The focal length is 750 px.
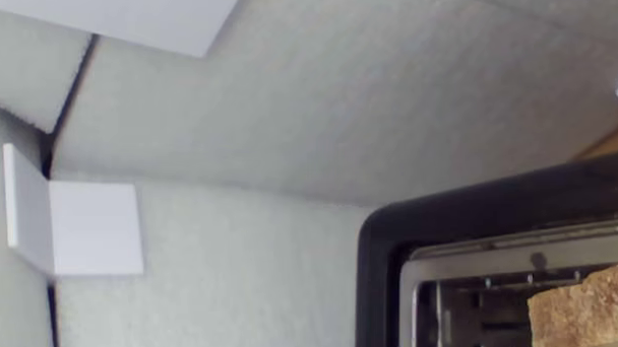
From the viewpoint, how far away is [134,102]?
54.4 centimetres

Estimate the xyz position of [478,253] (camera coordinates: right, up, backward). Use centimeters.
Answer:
(9.6, -4.5, -42.4)

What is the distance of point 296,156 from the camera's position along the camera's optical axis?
0.62m

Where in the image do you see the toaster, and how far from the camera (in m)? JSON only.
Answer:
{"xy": [382, 308], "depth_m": 0.477}

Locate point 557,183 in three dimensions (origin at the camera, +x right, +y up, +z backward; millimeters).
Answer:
(129, -5, -392)

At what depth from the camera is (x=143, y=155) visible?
59.3cm

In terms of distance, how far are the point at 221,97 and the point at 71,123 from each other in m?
0.11

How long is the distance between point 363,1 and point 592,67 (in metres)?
0.20

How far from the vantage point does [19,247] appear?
1.624 ft

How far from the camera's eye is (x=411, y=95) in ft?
1.88

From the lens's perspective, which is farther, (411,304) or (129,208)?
(129,208)

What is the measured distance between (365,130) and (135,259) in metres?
0.20

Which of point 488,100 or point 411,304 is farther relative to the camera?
point 488,100

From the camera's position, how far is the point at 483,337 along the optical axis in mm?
448

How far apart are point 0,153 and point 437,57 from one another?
303 millimetres

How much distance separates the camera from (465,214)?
443 mm

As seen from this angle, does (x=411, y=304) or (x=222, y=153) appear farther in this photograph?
(x=222, y=153)

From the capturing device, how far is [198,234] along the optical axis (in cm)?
60.2
